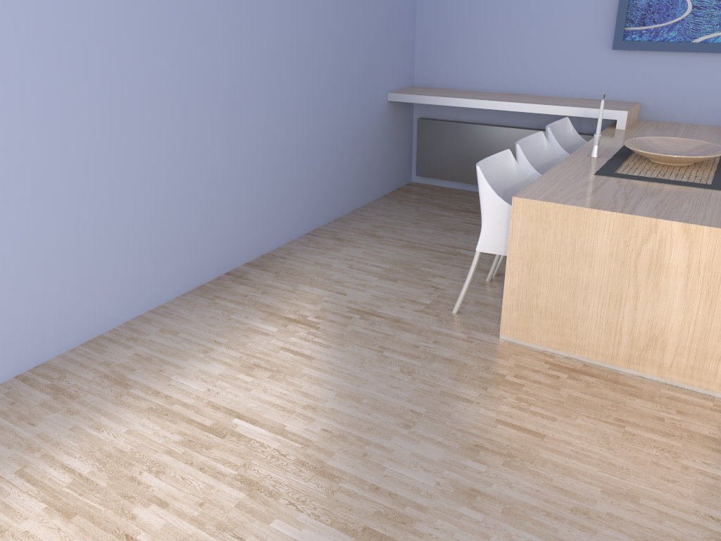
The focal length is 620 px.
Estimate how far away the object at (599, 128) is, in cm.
339.8
